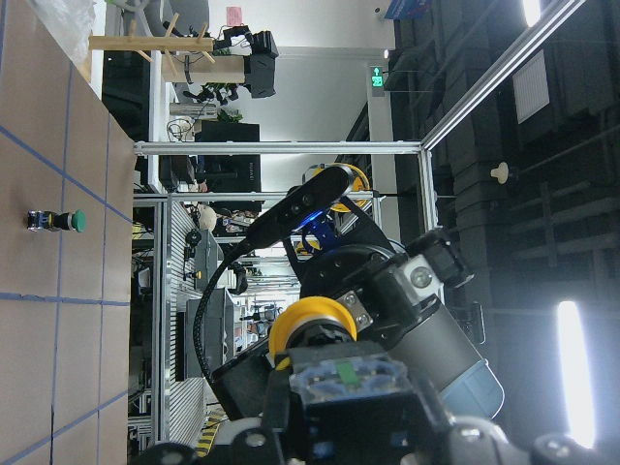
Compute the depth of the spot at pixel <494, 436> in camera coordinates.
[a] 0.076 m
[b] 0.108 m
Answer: [b]
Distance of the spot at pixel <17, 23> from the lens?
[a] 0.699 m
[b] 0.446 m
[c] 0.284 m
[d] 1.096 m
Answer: [a]
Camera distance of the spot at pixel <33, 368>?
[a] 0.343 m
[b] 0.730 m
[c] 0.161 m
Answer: [b]
